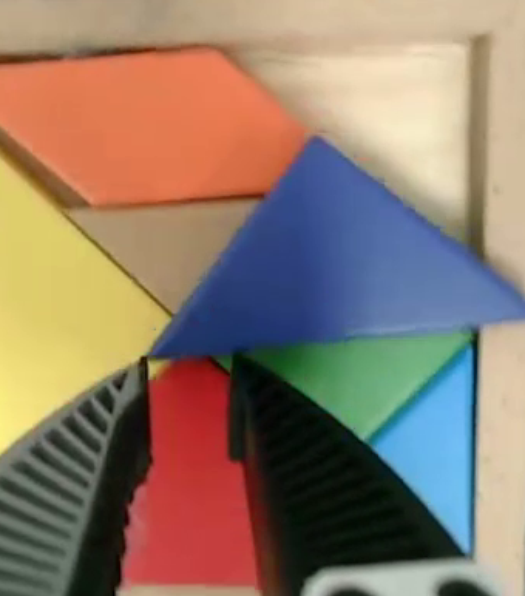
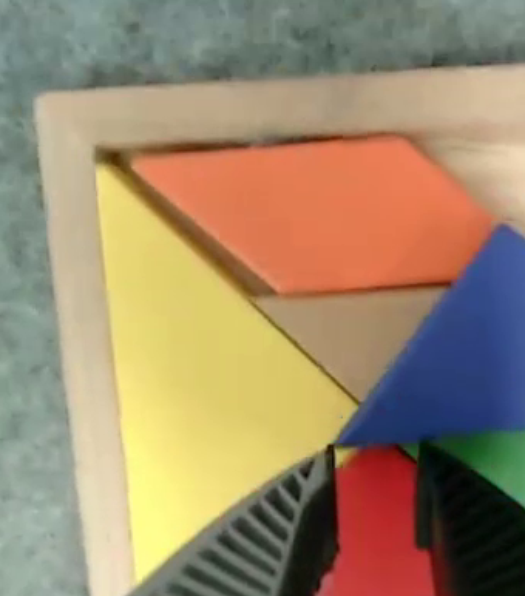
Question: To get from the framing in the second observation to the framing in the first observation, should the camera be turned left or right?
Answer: right

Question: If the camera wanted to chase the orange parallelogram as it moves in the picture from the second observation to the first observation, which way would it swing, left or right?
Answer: left

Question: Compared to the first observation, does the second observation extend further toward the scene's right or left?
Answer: left

